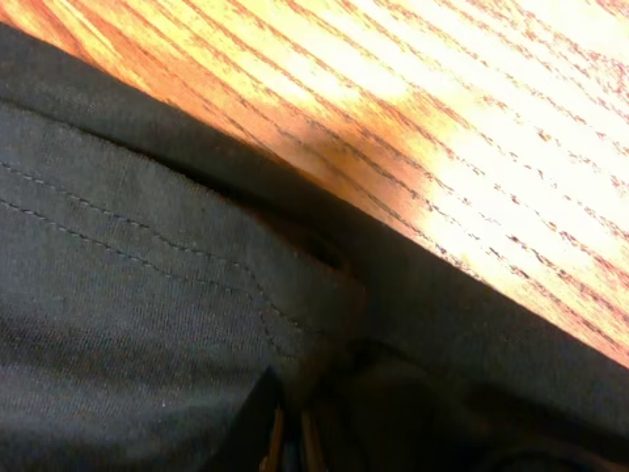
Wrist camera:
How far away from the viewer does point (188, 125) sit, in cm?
10.9 centimeters
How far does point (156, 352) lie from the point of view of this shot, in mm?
113 millimeters
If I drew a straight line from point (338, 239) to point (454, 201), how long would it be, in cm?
3.0 centimeters
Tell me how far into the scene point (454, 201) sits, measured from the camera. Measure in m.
0.106 meters
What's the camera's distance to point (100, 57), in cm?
11.0 centimeters
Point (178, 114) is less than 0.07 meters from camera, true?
no
